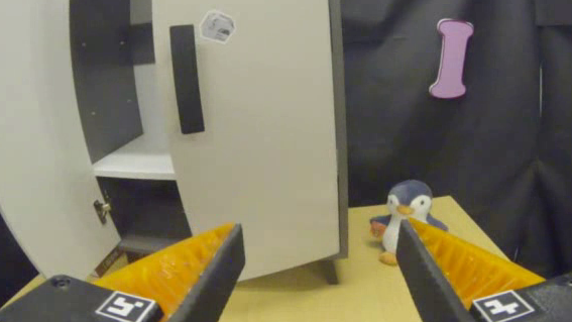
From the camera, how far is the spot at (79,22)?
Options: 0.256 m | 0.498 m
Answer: 0.498 m
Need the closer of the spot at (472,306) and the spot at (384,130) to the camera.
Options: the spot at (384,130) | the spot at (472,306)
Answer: the spot at (472,306)
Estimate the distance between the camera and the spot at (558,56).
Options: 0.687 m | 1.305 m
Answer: 0.687 m
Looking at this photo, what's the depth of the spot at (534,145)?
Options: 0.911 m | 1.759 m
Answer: 0.911 m
